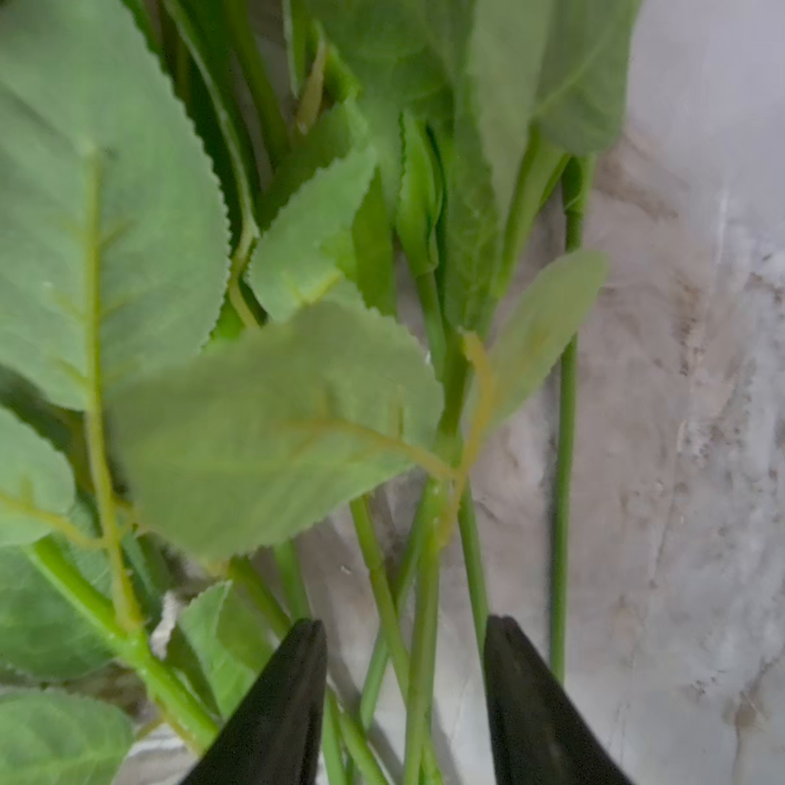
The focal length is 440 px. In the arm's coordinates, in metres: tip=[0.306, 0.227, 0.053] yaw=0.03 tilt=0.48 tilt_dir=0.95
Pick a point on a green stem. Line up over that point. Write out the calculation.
Green stem: pixel (131, 644)
Where the gripper would land: (378, 572)
Gap right in the picture: about -0.057 m
Gap up in the picture: about -0.001 m
Picture right, in the arm's axes = (cos(yaw), sin(yaw)) = (cos(0.03), sin(0.03)) = (1.000, 0.030)
Picture up, in the arm's axes = (-sin(yaw), cos(yaw)) = (-0.030, 1.000)
Move = gap right * picture right + gap up * picture up = -0.057 * (1.000, 0.030) + (-0.001) * (-0.030, 1.000) = (-0.057, -0.003) m
Target = tip + move = (0.306, 0.227) + (-0.057, -0.003) = (0.249, 0.224) m
Distance to move = sqrt((-0.057)^2 + (-0.003)^2) = 0.057 m
Lined up before moving (within 0.02 m)? 0.057 >= 0.02, so no
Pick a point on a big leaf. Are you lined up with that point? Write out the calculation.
Big leaf: pixel (78, 233)
Where the gripper would land: (378, 572)
Gap right in the picture: about -0.056 m
Gap up in the picture: about 0.076 m
Picture right, in the arm's axes = (cos(yaw), sin(yaw)) = (cos(0.03), sin(0.03)) = (1.000, 0.030)
Picture up, in the arm's axes = (-sin(yaw), cos(yaw)) = (-0.030, 1.000)
Move = gap right * picture right + gap up * picture up = -0.056 * (1.000, 0.030) + 0.076 * (-0.030, 1.000) = (-0.058, 0.074) m
Target = tip + move = (0.306, 0.227) + (-0.058, 0.074) = (0.248, 0.301) m
Distance to move = sqrt((-0.058)^2 + 0.074^2) = 0.094 m
Lined up (within 0.02 m)? 0.094 >= 0.02, so no
